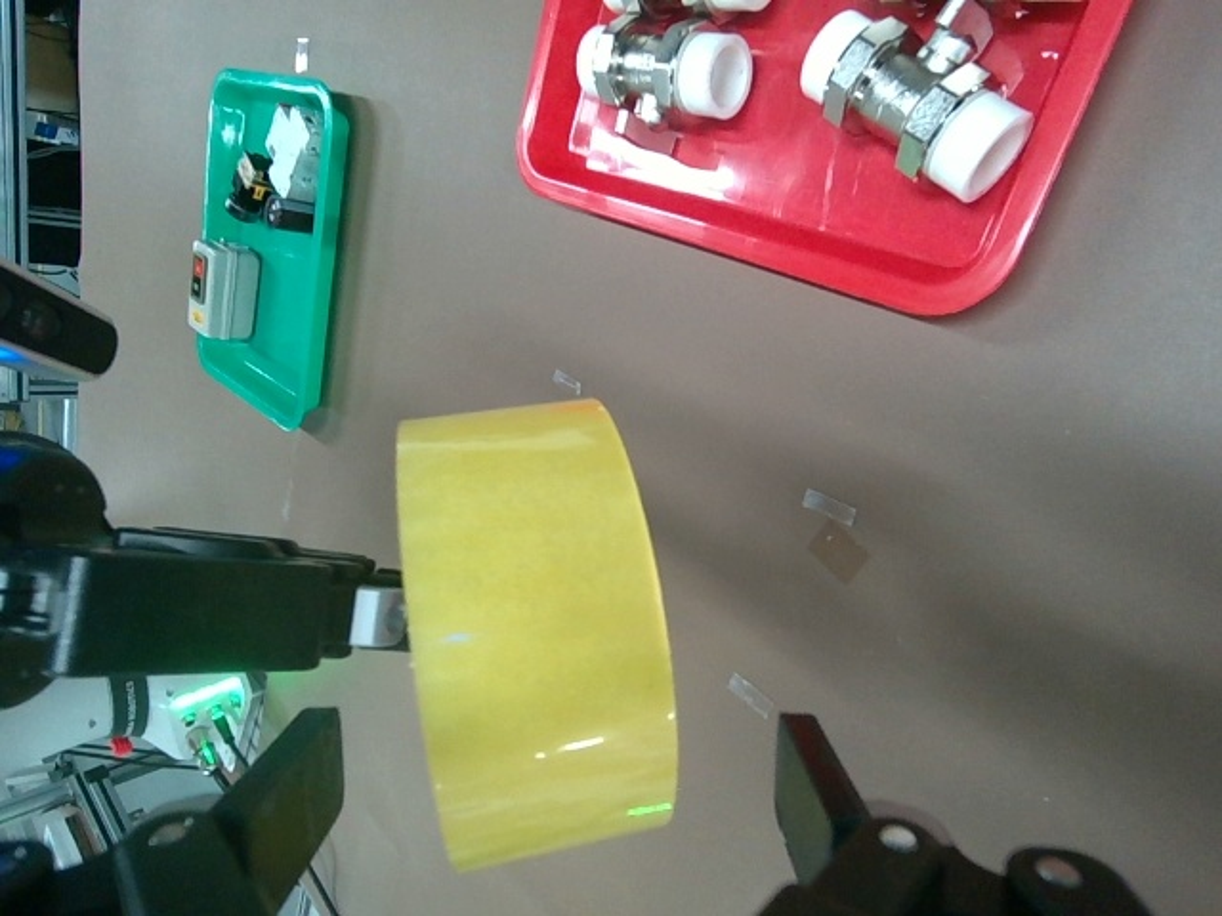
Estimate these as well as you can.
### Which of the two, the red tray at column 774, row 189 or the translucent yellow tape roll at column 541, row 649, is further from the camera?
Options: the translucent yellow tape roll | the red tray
the red tray

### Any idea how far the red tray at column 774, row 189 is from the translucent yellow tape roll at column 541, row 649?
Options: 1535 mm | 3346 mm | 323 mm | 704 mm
323 mm

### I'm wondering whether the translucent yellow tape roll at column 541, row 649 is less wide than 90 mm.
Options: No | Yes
Yes

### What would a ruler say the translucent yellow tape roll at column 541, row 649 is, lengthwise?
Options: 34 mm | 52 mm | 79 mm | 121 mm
121 mm

